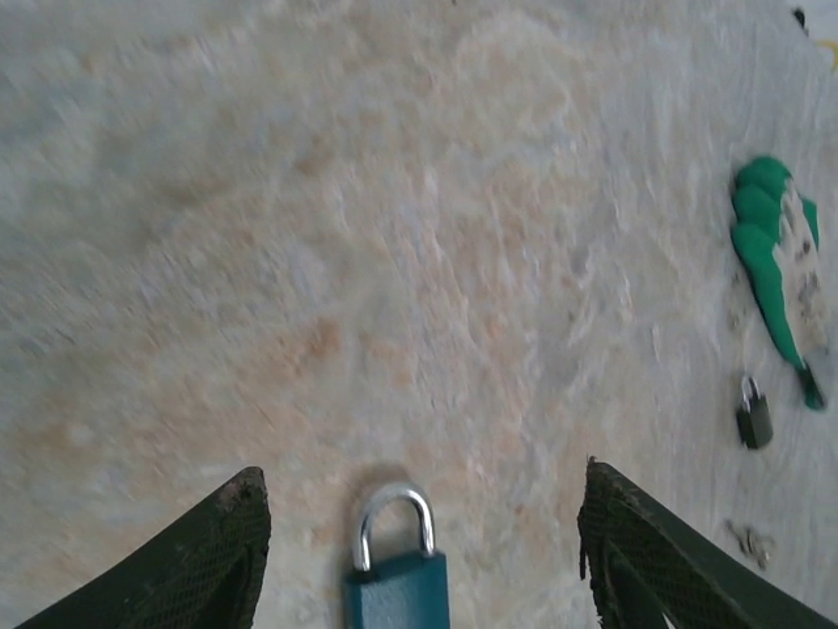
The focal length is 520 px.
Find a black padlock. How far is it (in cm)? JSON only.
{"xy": [752, 416], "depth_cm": 34.7}
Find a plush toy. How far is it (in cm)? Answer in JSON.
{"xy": [775, 235], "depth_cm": 36.9}
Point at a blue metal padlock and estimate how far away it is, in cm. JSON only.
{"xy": [400, 592], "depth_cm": 16.5}
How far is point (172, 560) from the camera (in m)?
0.063
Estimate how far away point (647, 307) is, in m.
0.294
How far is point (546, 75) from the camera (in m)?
0.256
